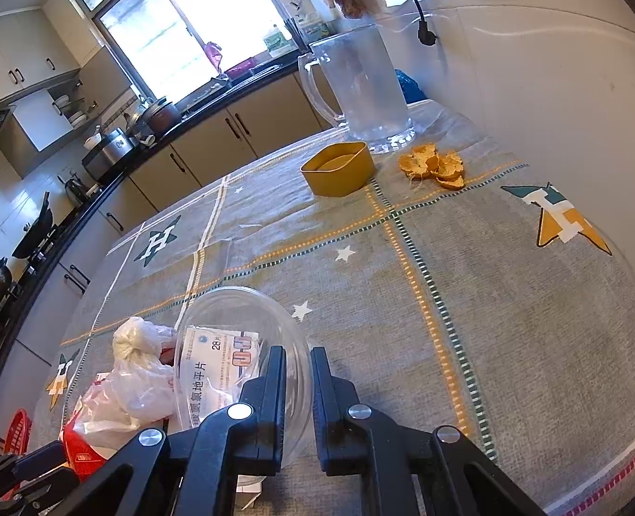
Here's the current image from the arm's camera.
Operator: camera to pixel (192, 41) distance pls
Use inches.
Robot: 55.1 inches.
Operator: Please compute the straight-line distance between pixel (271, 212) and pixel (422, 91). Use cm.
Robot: 65.5 centimeters.
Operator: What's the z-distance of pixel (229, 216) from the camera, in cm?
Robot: 36.1 centimeters.
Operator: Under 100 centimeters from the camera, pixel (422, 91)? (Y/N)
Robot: Y.
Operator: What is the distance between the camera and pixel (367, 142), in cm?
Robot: 33.2 centimeters.
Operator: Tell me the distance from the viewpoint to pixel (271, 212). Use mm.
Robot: 319 millimeters.
